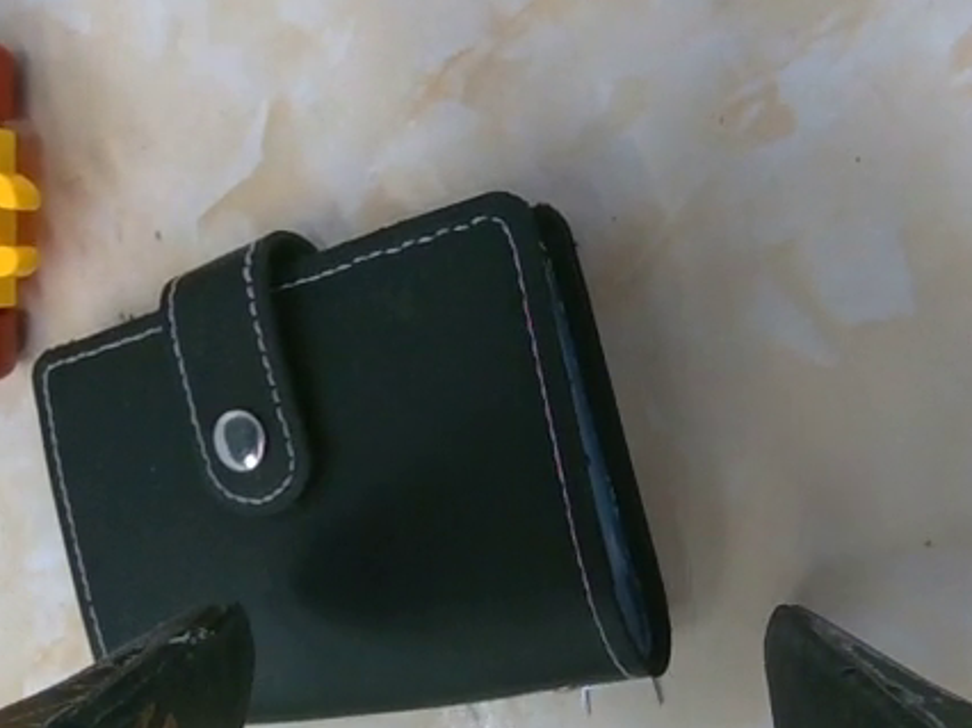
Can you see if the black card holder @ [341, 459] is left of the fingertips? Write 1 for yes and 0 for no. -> 1
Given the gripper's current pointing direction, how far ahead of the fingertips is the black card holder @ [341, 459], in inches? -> 0.8 inches
